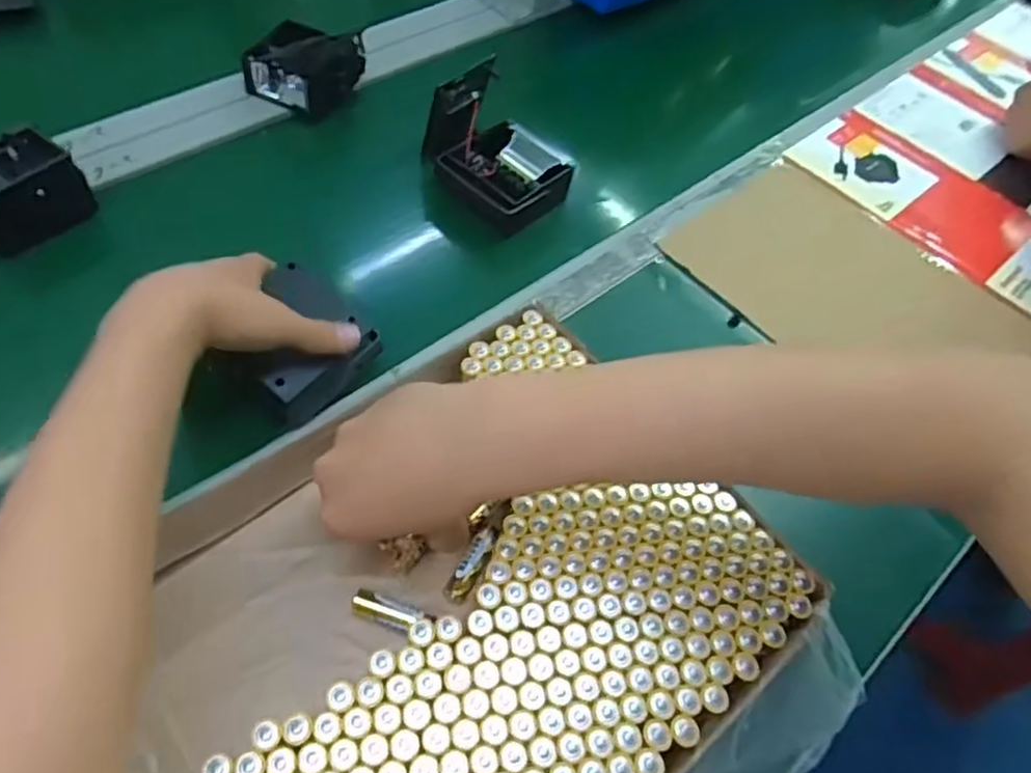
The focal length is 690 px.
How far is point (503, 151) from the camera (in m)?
0.576
